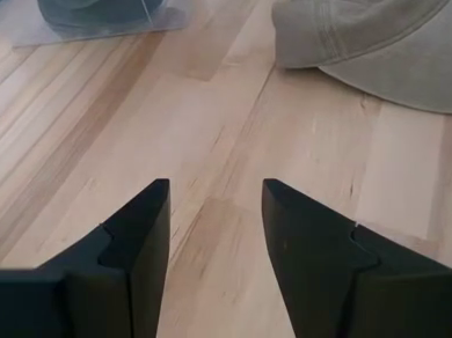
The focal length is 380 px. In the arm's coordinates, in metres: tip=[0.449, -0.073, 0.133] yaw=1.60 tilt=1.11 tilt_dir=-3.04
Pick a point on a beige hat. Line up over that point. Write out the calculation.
Beige hat: pixel (437, 43)
Going straight down, the gripper lands at: (234, 331)
Offset right in the picture: about 0.172 m
Offset up in the picture: about 0.185 m
Picture right, in the arm's axes = (cos(yaw), sin(yaw)) = (cos(1.60), sin(1.60)) = (-0.029, 1.000)
Picture up, in the arm's axes = (-sin(yaw), cos(yaw)) = (-1.000, -0.029)
Move = offset right * picture right + offset up * picture up = 0.172 * (-0.029, 1.000) + 0.185 * (-1.000, -0.029) = (-0.190, 0.167) m
New position = tip + move = (0.449, -0.073) + (-0.190, 0.167) = (0.259, 0.094) m
Length of the move = sqrt((-0.190)^2 + 0.167^2) = 0.253 m
Lined up to begin with (within 0.02 m)? 0.253 >= 0.02, so no
